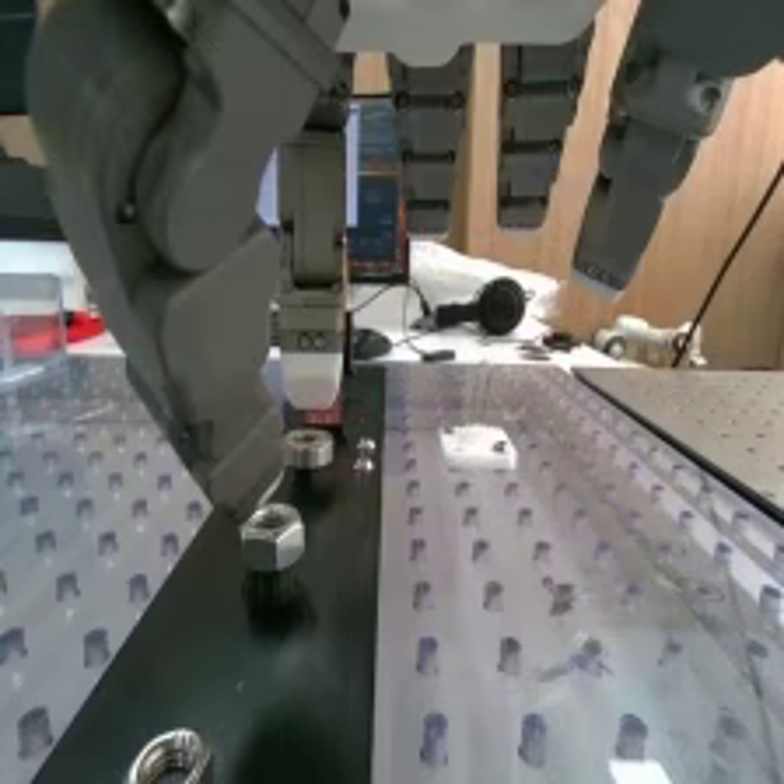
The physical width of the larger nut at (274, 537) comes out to 18 mm.
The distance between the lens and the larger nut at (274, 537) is 146 mm.
